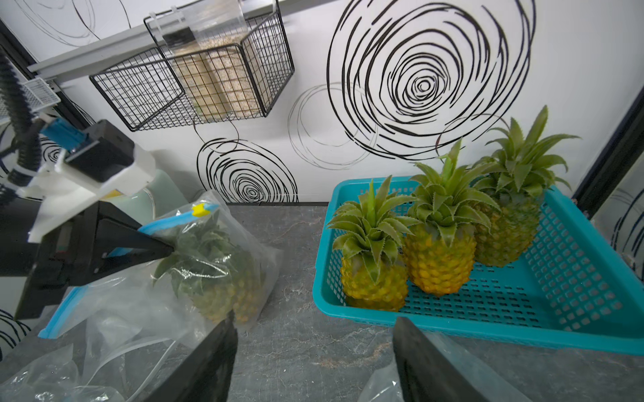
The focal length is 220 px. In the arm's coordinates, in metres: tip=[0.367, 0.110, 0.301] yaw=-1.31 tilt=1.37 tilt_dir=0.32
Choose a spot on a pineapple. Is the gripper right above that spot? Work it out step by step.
Pineapple: at (517, 182)
Spot straight below the gripper: below the image
Gap right in the image ≈ 0.221 m
Gap up in the image ≈ 0.186 m
Image right, in the arm's axes = (cos(yaw), sin(yaw)) = (cos(-1.31), sin(-1.31)) = (0.258, -0.966)
Image up, in the arm's axes = (-sin(yaw), cos(yaw)) = (0.966, 0.258)
Move = gap right × image right + gap up × image up = 0.221 × (0.258, -0.966) + 0.186 × (0.966, 0.258) = (0.237, -0.165) m
New position = tip + move = (0.367, 0.110) + (0.237, -0.165) = (0.604, -0.055) m
Length of the move = √(0.237² + (-0.165)²) = 0.289 m
Lined up (within 0.02 m)? 0.289 ≥ 0.02, so no
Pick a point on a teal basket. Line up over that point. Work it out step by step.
Teal basket: at (564, 297)
Spot straight below the gripper: below the image
Gap right in the image ≈ 0.274 m
Gap up in the image ≈ 0.118 m
Image right, in the arm's axes = (cos(yaw), sin(yaw)) = (cos(-1.31), sin(-1.31)) = (0.258, -0.966)
Image up, in the arm's axes = (-sin(yaw), cos(yaw)) = (0.966, 0.258)
Move = gap right × image right + gap up × image up = 0.274 × (0.258, -0.966) + 0.118 × (0.966, 0.258) = (0.185, -0.234) m
New position = tip + move = (0.367, 0.110) + (0.185, -0.234) = (0.552, -0.124) m
Length of the move = √(0.185² + (-0.234)²) = 0.298 m
Lined up before moving (within 0.02 m)? 0.298 ≥ 0.02, so no
